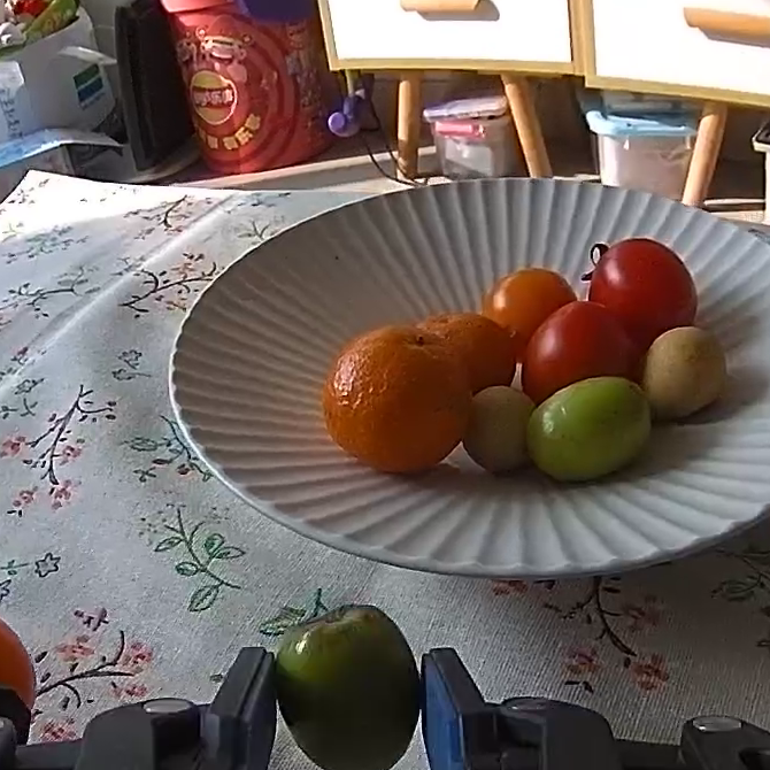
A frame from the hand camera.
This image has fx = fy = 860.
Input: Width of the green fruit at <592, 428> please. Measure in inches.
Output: Approx. 1.4 in
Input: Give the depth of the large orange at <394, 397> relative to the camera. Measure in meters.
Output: Approx. 0.224 m
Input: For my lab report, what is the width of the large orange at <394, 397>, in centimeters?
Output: Approx. 4.0 cm
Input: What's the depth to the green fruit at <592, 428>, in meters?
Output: Approx. 0.221 m
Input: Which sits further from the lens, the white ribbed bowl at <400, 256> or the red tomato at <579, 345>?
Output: The white ribbed bowl
